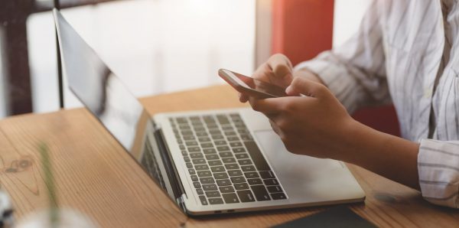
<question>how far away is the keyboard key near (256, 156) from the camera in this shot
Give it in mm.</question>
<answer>1319 millimetres</answer>
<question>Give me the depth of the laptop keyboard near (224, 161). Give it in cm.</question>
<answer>130.0 centimetres</answer>
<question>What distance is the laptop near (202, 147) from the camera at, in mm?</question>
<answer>1344 millimetres</answer>
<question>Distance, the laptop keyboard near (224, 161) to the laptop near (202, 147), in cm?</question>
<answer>5.6 centimetres</answer>
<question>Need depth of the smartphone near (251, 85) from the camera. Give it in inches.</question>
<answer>49.9 inches</answer>
